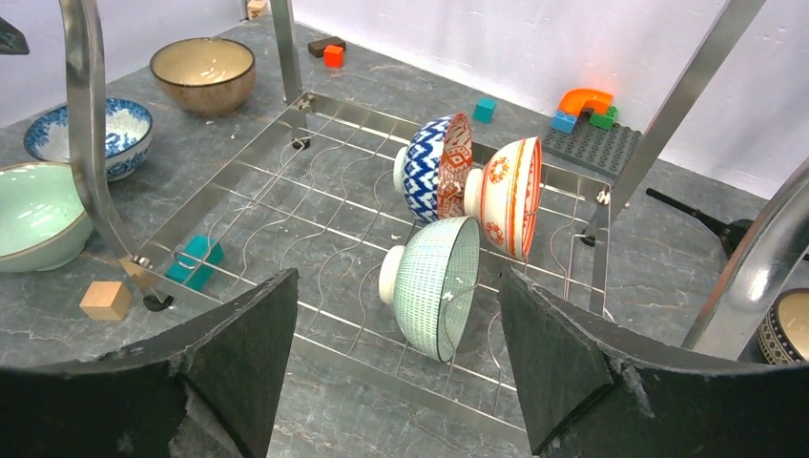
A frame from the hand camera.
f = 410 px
| gripper tip distance to the pale green bowl at x=46, y=224 | 42.3 cm |
